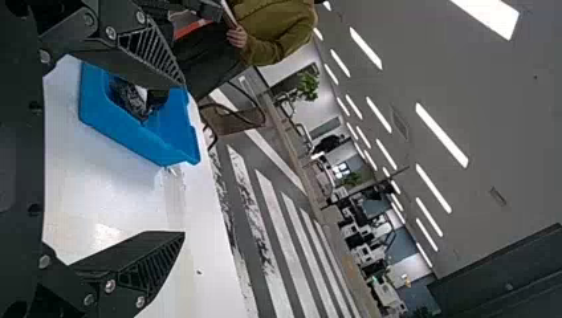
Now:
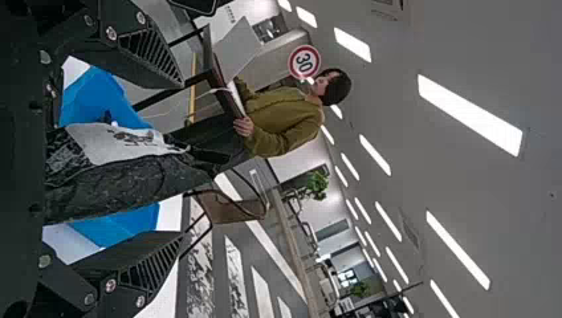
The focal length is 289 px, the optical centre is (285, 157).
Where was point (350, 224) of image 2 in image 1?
[342, 121]
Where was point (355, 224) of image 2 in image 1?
[347, 120]
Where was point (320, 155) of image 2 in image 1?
[308, 53]
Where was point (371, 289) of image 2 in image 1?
[363, 178]
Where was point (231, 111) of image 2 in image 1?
[222, 22]
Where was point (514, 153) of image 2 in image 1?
[507, 36]
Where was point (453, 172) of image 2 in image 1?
[445, 62]
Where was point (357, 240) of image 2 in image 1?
[349, 135]
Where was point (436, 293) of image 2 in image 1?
[421, 174]
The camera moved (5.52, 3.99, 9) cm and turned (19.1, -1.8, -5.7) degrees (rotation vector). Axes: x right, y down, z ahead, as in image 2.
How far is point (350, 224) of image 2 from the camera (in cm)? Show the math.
Same point in image 1: (342, 121)
Lens distortion: small
Without the rotation = (342, 121) rotated by (-19.1, 1.8, 5.7) degrees = (351, 225)
Shift in x = 351 - 350 = 1 px, too small to triangulate
Depth ≈ 896.0 cm
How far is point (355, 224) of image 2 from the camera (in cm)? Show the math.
Same point in image 1: (347, 120)
Lens distortion: small
Without the rotation = (347, 120) rotated by (-19.1, 1.8, 5.7) degrees = (356, 224)
Shift in x = 356 - 355 = 1 px, too small to triangulate
Depth ≈ 896.1 cm
